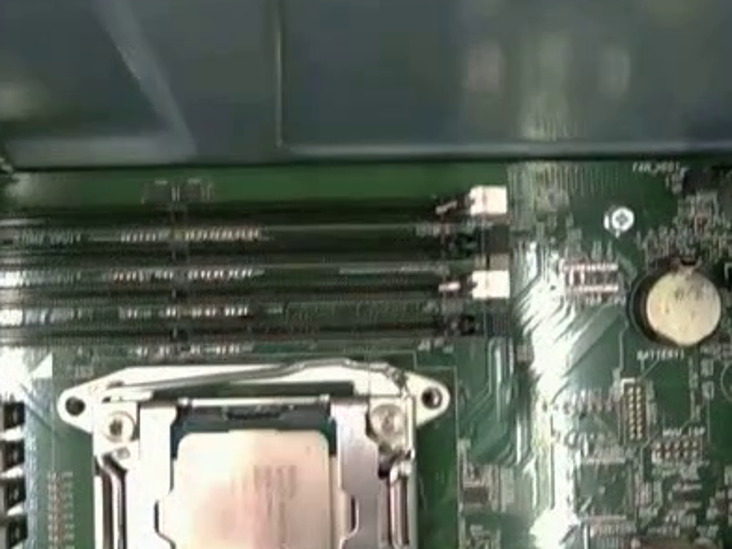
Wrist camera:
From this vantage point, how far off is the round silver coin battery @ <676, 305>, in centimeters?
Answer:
Approximately 20.2 cm
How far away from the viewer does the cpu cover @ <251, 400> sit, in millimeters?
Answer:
Approximately 187 mm
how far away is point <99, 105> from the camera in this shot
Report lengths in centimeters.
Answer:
Approximately 15.3 cm
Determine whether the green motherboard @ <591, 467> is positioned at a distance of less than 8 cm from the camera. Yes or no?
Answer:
No
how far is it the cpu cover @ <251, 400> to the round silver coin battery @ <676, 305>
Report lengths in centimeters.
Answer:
Approximately 11.3 cm
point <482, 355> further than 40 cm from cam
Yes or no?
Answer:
No
